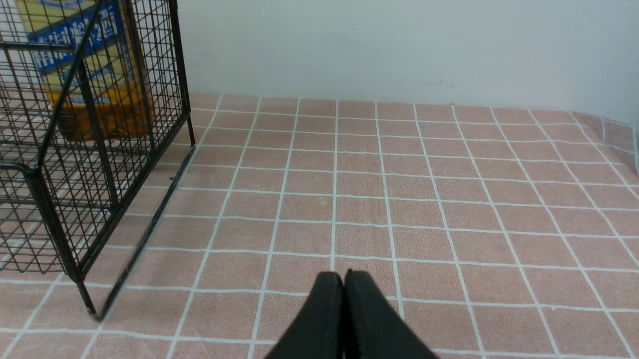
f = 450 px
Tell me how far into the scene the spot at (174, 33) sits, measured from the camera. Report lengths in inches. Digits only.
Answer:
16.3
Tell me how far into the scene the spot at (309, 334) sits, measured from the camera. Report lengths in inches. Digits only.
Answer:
3.3
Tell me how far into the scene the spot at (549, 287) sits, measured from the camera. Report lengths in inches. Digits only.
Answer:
13.6
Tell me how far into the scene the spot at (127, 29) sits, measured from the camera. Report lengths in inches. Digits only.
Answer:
14.9
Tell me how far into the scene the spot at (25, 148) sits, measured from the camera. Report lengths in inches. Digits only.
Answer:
17.5
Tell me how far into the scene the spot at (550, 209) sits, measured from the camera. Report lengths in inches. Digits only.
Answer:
16.8
